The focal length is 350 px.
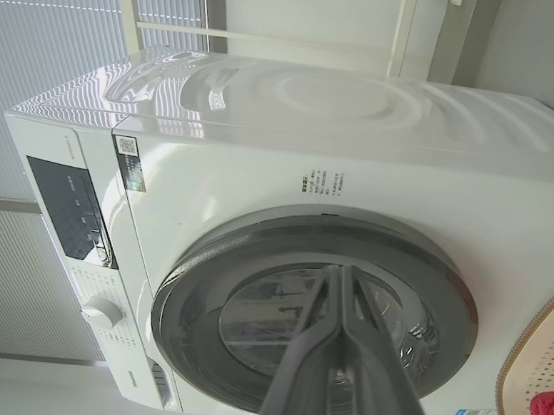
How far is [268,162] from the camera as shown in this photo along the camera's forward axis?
0.40 meters

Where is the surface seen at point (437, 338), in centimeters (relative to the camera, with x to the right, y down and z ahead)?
(23.2, 19.0, 46.4)

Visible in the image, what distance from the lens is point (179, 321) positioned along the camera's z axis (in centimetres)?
47.5

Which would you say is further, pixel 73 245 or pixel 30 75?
pixel 30 75

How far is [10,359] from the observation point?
77.49 inches

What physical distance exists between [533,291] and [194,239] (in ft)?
1.53

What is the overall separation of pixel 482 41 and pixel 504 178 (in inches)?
33.56

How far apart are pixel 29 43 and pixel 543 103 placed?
159.3 centimetres

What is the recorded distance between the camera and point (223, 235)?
0.42 metres

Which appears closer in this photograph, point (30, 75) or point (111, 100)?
point (111, 100)

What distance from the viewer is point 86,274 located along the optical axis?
529 millimetres

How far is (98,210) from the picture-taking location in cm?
47.0

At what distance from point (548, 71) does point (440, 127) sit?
1.464ft

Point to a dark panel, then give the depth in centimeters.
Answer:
(70, 209), 47.7 centimeters

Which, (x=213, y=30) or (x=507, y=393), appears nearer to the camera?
(x=507, y=393)

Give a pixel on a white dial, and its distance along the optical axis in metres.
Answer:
(100,311), 0.547 metres

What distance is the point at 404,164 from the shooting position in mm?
388

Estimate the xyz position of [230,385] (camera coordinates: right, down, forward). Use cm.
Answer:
(-7.8, 29.0, 55.5)

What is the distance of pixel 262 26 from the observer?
1265 mm
